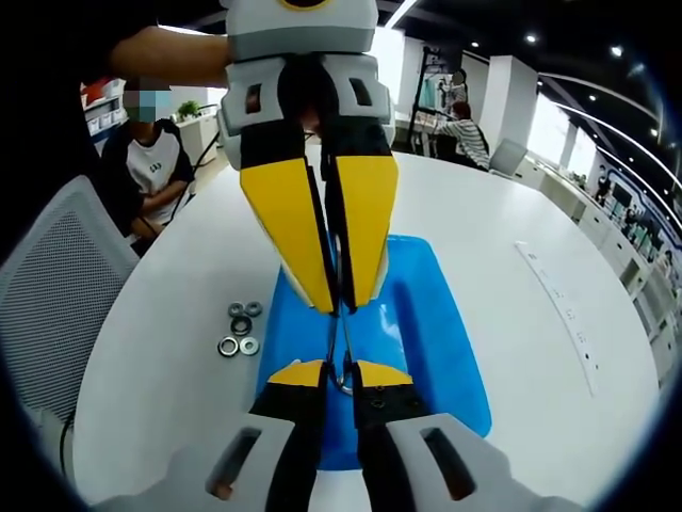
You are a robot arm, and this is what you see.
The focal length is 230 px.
Please tell me the depth of the surface at <213, 148> as seen from the camera. In cm, please. No need to be exact. Write numbers in words.
Answer:
Two hundred eighty centimetres
What's the distance to the surface at <347, 168> from the camera position, in cm? No need to be exact. Write numbers in words.
Answer:
Seven centimetres
How far does the camera sit from the surface at <344, 225>, in cm? No need to be exact. Write numbers in words.
Answer:
Six centimetres
Find the real distance, not the image one, between the surface at <344, 225> and the surface at <424, 326>. In cm, please. No need to be exact. Write numbers in words.
Answer:
Fourteen centimetres
Which of the surface at <271, 123> and the surface at <411, 339> is the camera farther from?
Answer:
The surface at <411, 339>
Find the real distance, not the image one, between the surface at <271, 123> and the surface at <411, 339>. In cm, please. No need to be exact. Write numbers in words.
Answer:
Seventeen centimetres
What's the camera's distance to the surface at <216, 298>, in cm? No need to be exact. Write numbers in words.
Answer:
Nineteen centimetres
Find the distance between the surface at <216, 298> and the surface at <347, 168>. In cm, please. No need to be exact. Write numbers in words.
Answer:
Eighteen centimetres
